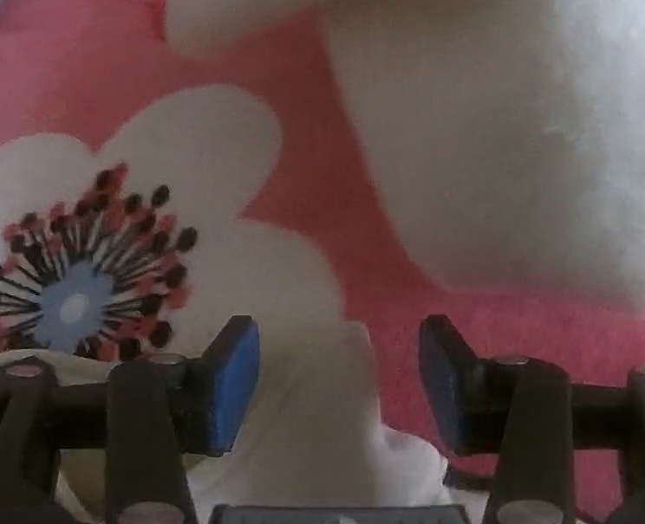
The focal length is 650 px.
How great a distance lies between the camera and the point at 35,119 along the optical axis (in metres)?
0.330

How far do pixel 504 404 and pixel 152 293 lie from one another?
6.86 inches

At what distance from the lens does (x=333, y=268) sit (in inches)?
8.33

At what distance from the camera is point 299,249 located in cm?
22.0

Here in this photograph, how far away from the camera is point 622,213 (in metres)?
0.116

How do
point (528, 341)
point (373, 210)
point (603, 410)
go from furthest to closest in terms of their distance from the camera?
point (373, 210)
point (528, 341)
point (603, 410)

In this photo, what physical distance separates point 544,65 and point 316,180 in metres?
0.132

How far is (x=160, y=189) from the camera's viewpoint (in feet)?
0.866

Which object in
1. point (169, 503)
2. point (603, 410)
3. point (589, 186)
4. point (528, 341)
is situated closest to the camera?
point (169, 503)

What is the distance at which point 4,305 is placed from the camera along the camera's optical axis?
10.64 inches

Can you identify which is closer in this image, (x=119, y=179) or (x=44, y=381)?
(x=44, y=381)

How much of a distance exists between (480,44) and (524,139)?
0.066 ft

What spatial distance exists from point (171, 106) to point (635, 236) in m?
0.225

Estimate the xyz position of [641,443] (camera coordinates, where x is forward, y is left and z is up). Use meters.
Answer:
(0.073, -0.040, -0.024)

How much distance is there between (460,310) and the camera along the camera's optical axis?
18.8cm

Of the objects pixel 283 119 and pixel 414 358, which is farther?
pixel 283 119

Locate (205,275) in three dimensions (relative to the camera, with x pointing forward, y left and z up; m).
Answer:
(0.232, 0.042, -0.005)

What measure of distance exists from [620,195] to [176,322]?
0.528 ft

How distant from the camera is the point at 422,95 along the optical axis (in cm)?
14.0

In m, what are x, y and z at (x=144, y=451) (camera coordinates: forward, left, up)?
(0.072, 0.021, -0.023)

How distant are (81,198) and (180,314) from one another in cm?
9.4

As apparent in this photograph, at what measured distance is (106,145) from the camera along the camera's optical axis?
29.4 cm

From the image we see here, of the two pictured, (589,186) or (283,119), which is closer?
(589,186)
